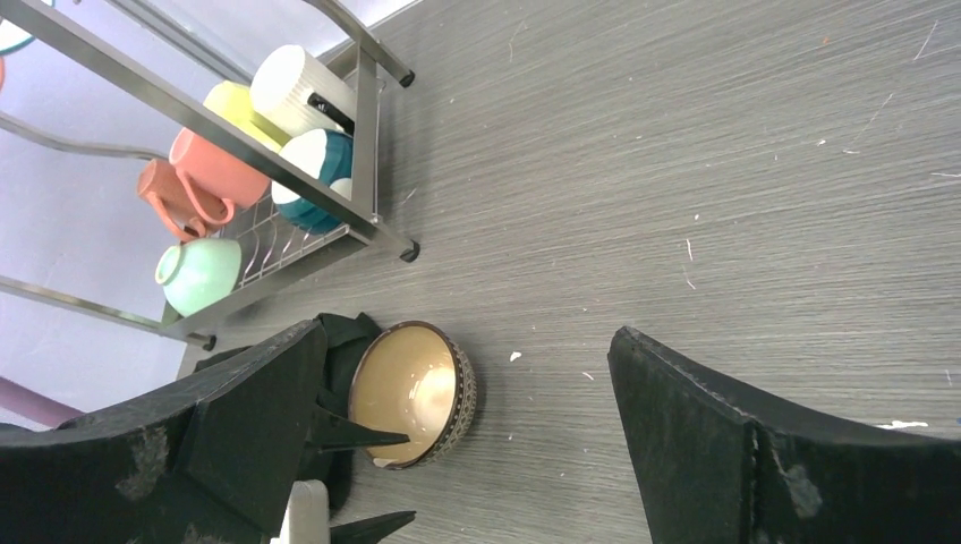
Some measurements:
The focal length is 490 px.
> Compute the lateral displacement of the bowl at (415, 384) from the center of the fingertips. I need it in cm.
left by 4.8 cm
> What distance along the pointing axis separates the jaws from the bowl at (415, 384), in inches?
around 4.7 in
